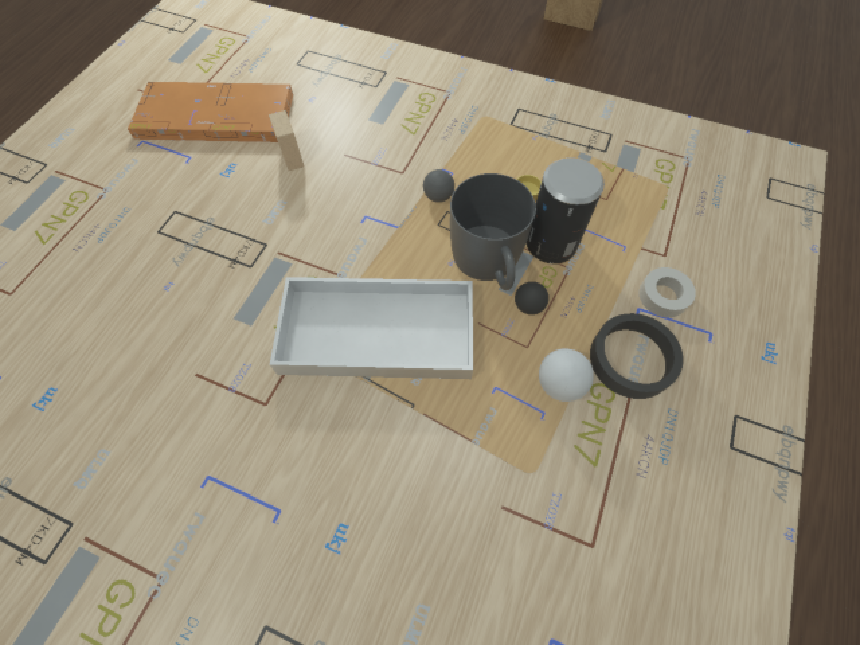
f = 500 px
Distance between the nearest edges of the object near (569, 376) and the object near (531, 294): 6 cm
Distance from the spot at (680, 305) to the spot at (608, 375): 13 cm
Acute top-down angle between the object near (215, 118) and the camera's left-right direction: 2°
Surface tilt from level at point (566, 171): 0°
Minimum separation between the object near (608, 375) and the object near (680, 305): 2 cm
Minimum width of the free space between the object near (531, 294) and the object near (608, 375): 6 cm
